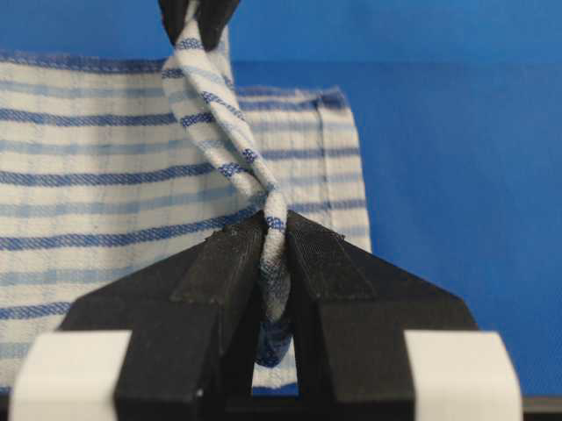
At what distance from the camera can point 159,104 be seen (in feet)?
0.816

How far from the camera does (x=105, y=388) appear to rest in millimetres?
64

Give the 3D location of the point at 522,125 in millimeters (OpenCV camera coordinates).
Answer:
(126, -41, 280)

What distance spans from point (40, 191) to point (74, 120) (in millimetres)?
36

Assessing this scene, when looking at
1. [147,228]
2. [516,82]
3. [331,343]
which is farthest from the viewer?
[516,82]

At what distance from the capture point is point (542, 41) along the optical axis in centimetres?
30.5

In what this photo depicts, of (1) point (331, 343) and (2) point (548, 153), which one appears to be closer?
(1) point (331, 343)

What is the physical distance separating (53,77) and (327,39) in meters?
0.136

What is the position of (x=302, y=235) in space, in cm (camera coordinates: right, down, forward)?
(0.7, 0.6, 12.7)

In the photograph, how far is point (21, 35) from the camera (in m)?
0.265

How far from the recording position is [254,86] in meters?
0.259

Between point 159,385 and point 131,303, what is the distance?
0.021 metres

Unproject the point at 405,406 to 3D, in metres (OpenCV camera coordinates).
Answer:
(0.016, 0.023, 0.065)

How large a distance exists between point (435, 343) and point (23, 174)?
0.664ft

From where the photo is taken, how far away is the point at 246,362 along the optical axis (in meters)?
0.123

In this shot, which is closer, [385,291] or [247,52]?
[385,291]

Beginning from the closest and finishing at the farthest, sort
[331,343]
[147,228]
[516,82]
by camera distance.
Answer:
[331,343]
[147,228]
[516,82]

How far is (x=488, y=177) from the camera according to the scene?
26.5 centimetres

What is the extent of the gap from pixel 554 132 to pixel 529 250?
7.0cm

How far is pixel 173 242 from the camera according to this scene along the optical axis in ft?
0.728

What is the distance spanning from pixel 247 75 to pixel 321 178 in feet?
0.217

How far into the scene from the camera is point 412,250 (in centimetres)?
24.4

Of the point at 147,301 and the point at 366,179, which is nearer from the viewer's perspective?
the point at 147,301
